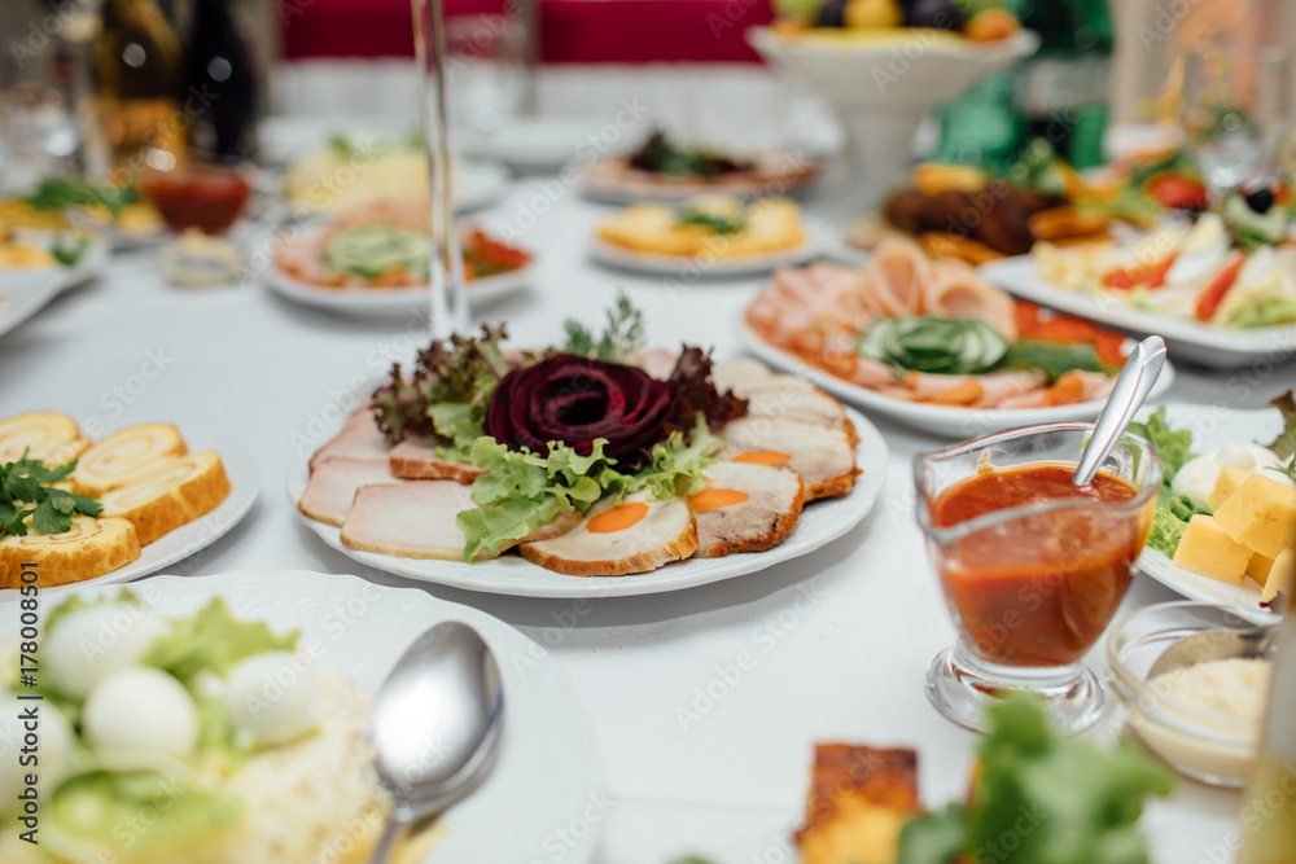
Along the camera's viewing axis, the fruit bowl on stand at column 884, row 91 is one hundred twenty-six centimetres out.
As far as I can tell, the small bowl of red sauce at column 1030, row 564 is fifty-four centimetres from the camera.
From the viewpoint of this photo, the sliced roast pork at column 620, row 539 is sixty-five centimetres away.
The real-world distance between the small glass bowl at column 1173, row 716 and the sliced roast pork at column 620, row 539 is approximately twenty-four centimetres.
The small glass bowl at column 1173, row 716 is at a depth of fifty-two centimetres.
In this photo, of point column 370, row 250 and the round white plate at column 661, row 579, the one closer to the camera is the round white plate at column 661, row 579.
The real-world distance between the small bowl of red sauce at column 1030, row 564 and the round white plate at column 661, row 579 is approximately sixteen centimetres.
